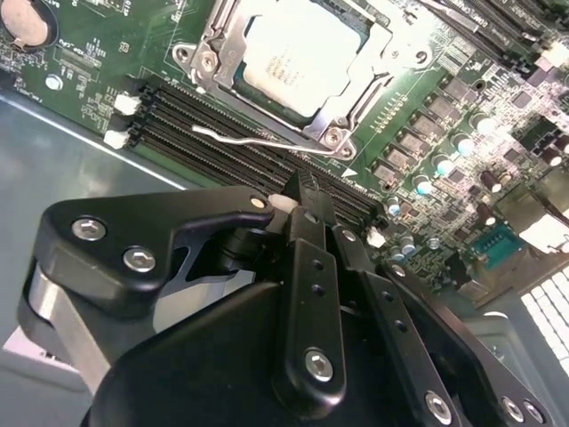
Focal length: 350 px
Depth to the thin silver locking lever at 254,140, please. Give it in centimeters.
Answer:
The thin silver locking lever at 254,140 sits about 18.5 centimeters away.
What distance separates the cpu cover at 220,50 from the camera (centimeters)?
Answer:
The camera is 15.7 centimeters from the cpu cover at 220,50.
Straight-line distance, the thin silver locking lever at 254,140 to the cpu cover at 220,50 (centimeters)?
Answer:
Estimated: 4.7 centimeters.
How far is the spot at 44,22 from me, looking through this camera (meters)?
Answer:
Roughly 0.155 meters from the viewpoint.
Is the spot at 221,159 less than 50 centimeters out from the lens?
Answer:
yes
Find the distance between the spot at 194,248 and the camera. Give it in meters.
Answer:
Its depth is about 0.094 meters.
